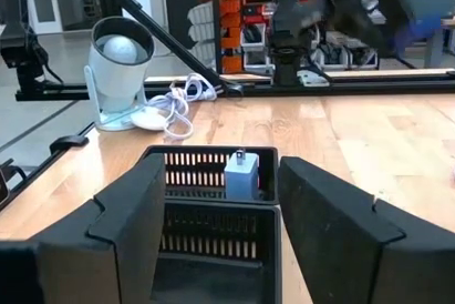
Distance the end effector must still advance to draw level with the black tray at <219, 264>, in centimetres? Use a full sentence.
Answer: The gripper's remaining advance to be level with the black tray at <219, 264> is 15.3 centimetres.
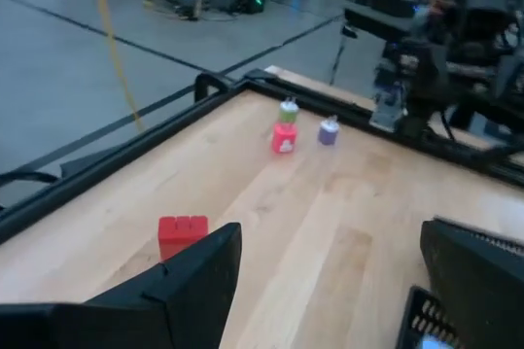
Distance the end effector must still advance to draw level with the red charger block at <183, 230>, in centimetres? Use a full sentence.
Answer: The gripper's remaining advance to be level with the red charger block at <183, 230> is 16.9 centimetres.
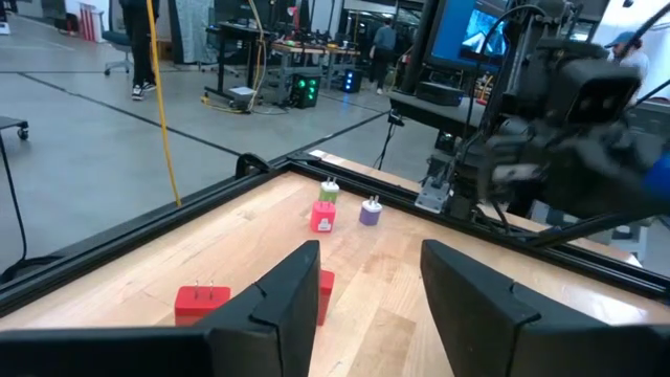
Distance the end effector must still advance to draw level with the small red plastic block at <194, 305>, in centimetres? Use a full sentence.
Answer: The gripper's remaining advance to be level with the small red plastic block at <194, 305> is 14.6 centimetres.
